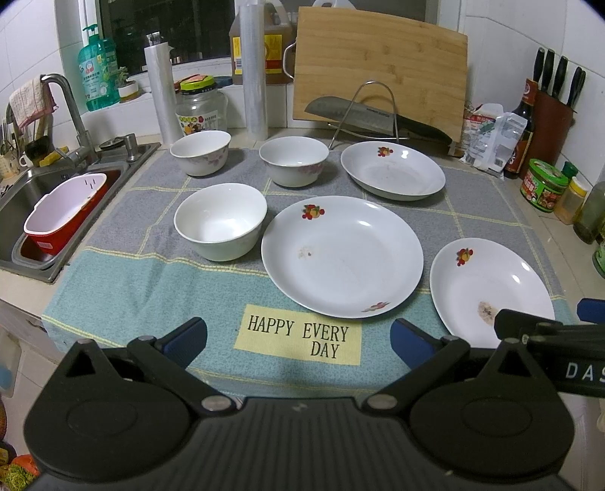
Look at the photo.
Comparing the dish mat @ column 113, row 279 with the red-and-white basin @ column 64, row 211, the nearer to the camera is the dish mat.
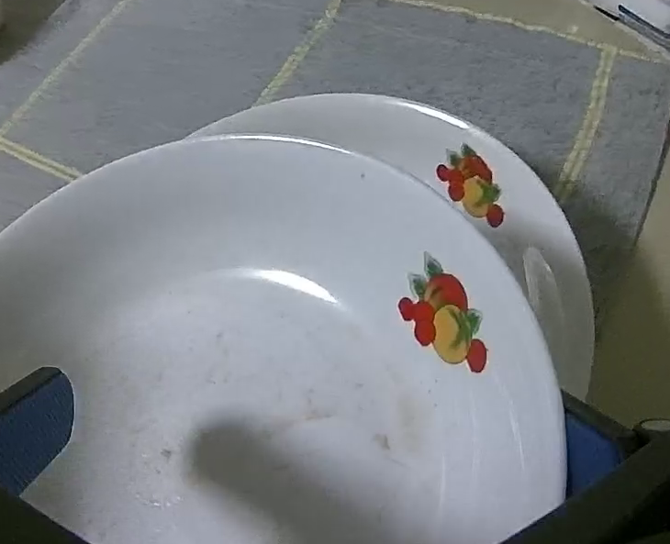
Comparing the plate @ column 244, row 354 with the grey mat @ column 180, row 33, the nearer to the camera is the plate.
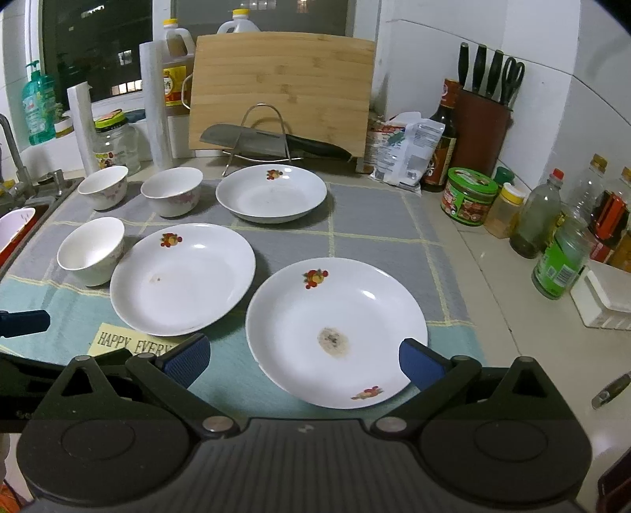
Comparing pixel column 495, row 270 with pixel column 140, row 491, the nearer to the camera is pixel column 140, row 491.
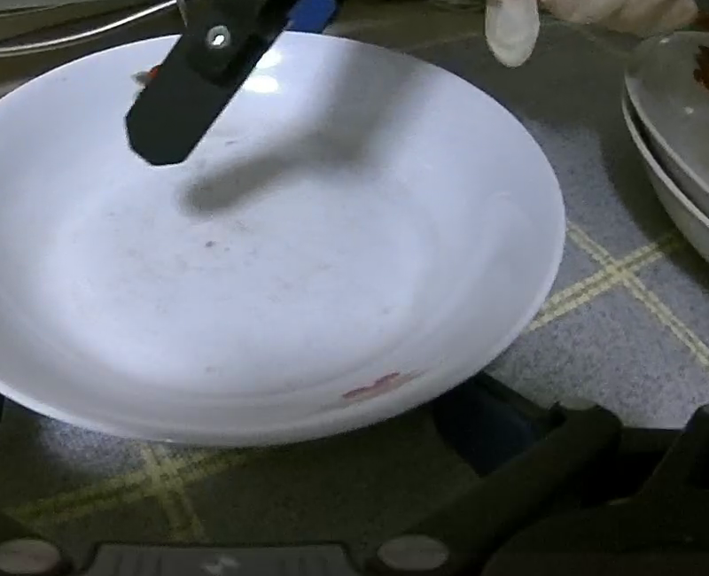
Comparing pixel column 279, row 319 with pixel column 337, row 225, the nearer to the camera is pixel column 279, row 319.
